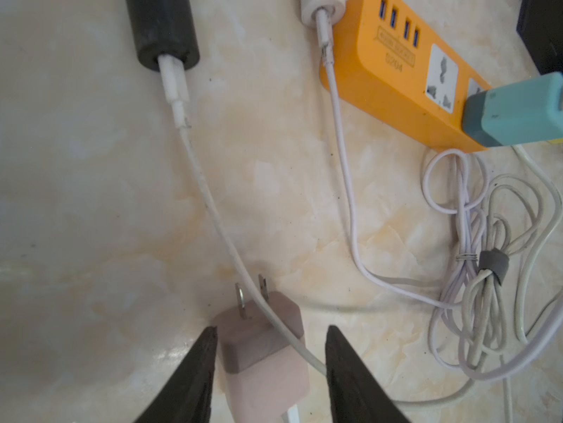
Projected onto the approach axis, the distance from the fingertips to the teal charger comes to 9.2 centimeters.
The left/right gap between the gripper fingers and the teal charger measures 14.8 centimeters to the right.
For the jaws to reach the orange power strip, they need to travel 7.7 centimeters to the right, 8.8 centimeters up and 9.4 centimeters forward.
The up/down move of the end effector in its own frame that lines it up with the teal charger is 6.9 centimeters up.
